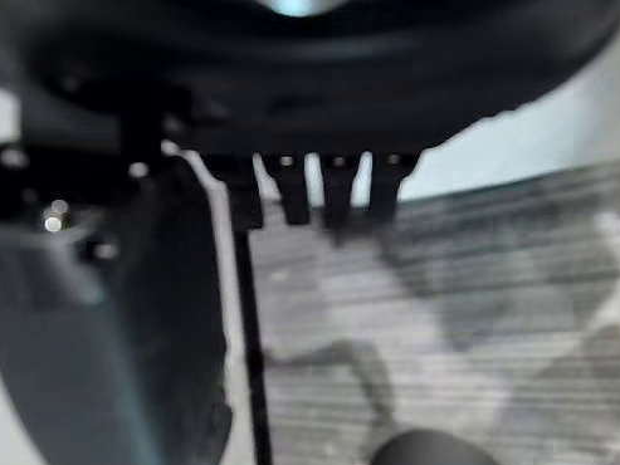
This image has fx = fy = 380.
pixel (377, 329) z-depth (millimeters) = 662
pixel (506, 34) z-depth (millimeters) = 61
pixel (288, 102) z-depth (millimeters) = 65
